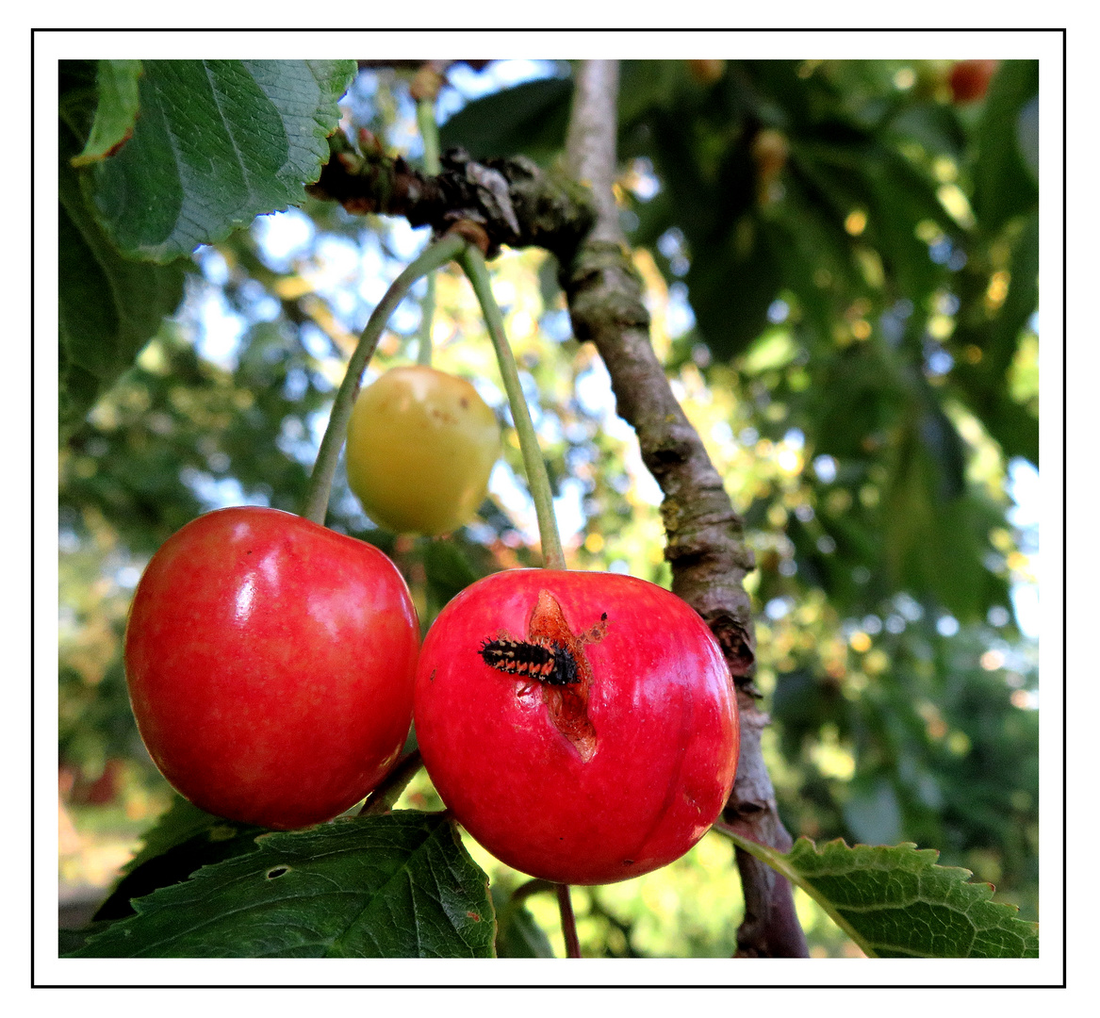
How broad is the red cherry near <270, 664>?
21 mm
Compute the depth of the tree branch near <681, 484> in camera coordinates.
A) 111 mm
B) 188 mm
A
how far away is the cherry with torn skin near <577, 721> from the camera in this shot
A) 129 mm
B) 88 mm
B
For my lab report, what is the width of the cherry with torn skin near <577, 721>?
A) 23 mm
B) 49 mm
A
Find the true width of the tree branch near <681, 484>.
5 mm
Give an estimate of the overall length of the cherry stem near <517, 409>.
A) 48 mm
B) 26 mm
B
